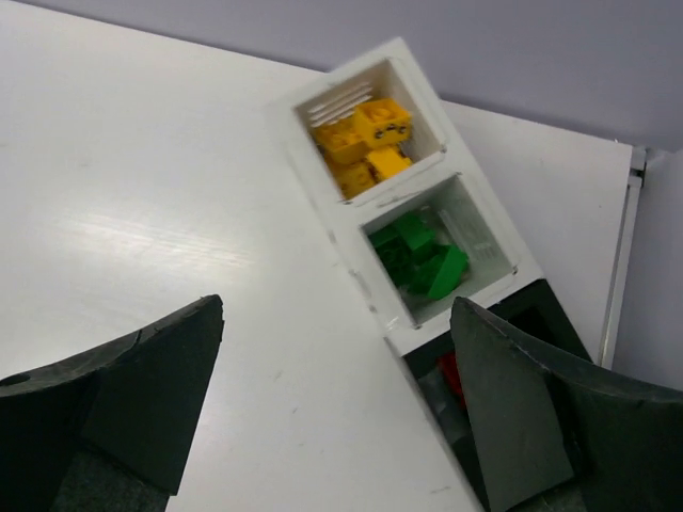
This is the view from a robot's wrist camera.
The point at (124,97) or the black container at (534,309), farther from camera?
That would be the point at (124,97).

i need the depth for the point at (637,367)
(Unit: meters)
Roughly 0.399 meters.

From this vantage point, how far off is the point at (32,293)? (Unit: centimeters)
Its depth is about 39.1 centimeters.

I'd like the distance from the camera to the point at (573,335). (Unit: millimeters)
The point at (573,335) sits about 266 millimeters away.

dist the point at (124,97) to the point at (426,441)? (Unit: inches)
That's roughly 17.3 inches.

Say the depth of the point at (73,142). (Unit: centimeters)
Maybe 40.6 centimeters.

